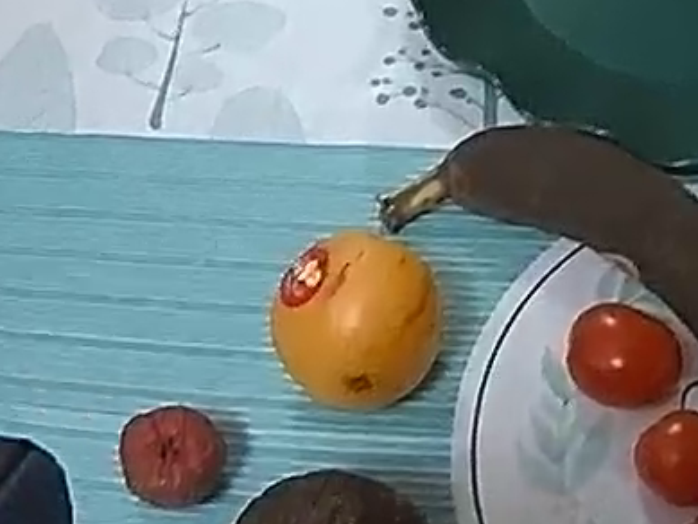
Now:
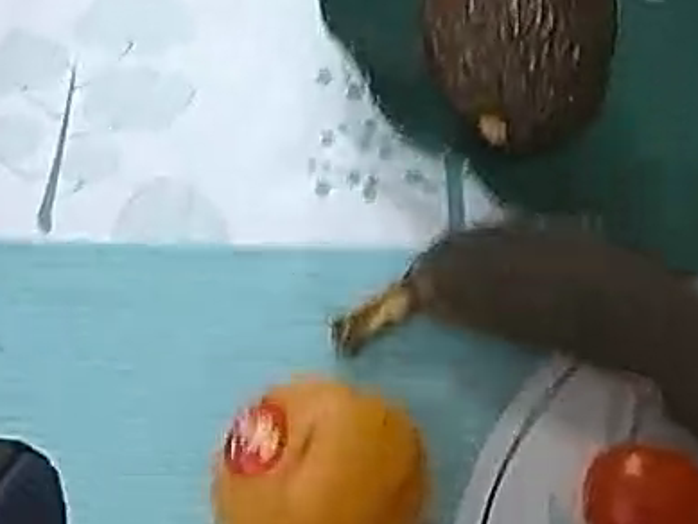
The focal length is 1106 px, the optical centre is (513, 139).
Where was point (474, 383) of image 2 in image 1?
[493, 252]
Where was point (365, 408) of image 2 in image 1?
[388, 251]
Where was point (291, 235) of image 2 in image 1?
[355, 135]
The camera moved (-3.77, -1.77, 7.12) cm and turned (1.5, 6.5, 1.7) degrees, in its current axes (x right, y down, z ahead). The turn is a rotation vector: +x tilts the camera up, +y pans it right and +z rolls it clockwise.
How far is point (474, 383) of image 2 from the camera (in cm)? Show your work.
Same point in image 1: (493, 252)
Lens distortion: small
Without the rotation = (493, 252) rotated by (-1.5, -6.5, -1.7) degrees = (370, 285)
Parallax in x = 370 - 474 = -104 px
Pixels from centre = 370 - 513 = -143 px
Depth = (focal length * move right - pixels from centre * move ahead) / parallax = (1106 * (-3.77) - (-143) * 7.12) / (-104) = (-4169.62 - (-1018.16)) / (-104) = -3151.46 / (-104) = 30.3 cm
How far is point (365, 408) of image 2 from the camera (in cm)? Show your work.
Same point in image 1: (388, 251)
Lens distortion: too large to triangulate
Depth: about 24.3 cm
